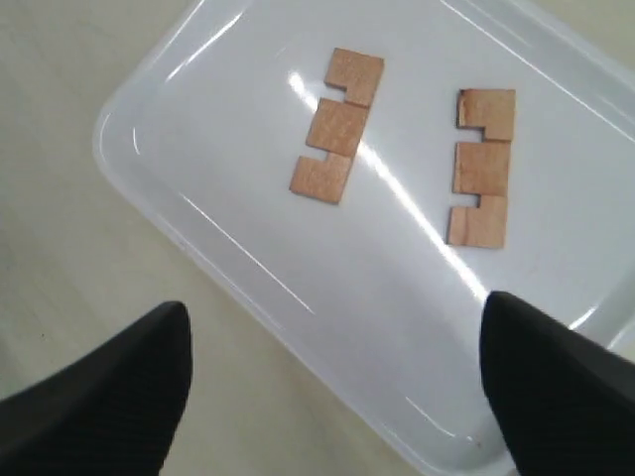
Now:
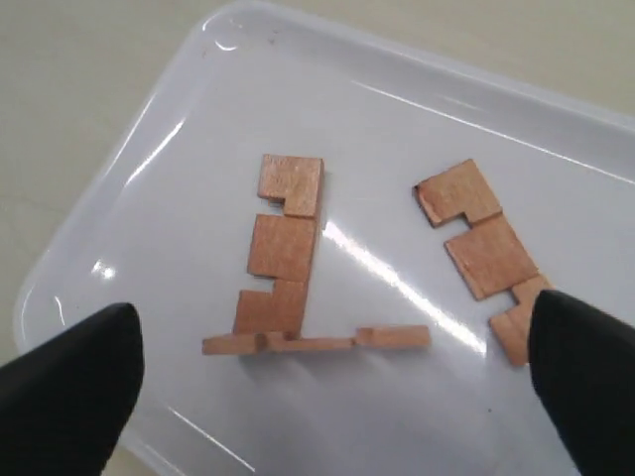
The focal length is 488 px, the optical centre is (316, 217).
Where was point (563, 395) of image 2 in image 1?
on the gripper
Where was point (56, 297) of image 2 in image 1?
[133, 128]
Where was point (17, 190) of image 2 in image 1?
[98, 21]
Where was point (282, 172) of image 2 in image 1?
[348, 66]
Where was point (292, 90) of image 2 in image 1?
out of view
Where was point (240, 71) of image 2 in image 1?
out of view
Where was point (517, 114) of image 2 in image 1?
[559, 57]
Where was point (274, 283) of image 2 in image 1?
[327, 154]
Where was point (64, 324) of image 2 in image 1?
[140, 153]
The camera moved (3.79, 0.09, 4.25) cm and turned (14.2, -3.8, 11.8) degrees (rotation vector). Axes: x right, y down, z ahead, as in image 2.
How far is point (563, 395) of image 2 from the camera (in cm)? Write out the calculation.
Match in image 1: it moves with the camera, so can't triangulate
Depth by eye ≈ 10.7 cm
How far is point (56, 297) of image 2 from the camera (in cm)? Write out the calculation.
Match in image 1: (133, 128)
Lens distortion: small
With the camera's turn undone = (133, 128) rotated by (-14.2, 3.8, -11.8) degrees = (168, 285)
Parallax in x = 168 − 56 = 112 px
Pixels from centre = 168 − 316 = -148 px
Depth = (focal length × move right − pixels from centre × move ahead) ÷ parallax = (488 × 3.79 − (-148) × 4.25) ÷ 112 = (1849.52 − (-629)) ÷ 112 = 2478.52 ÷ 112 = 22.1 cm
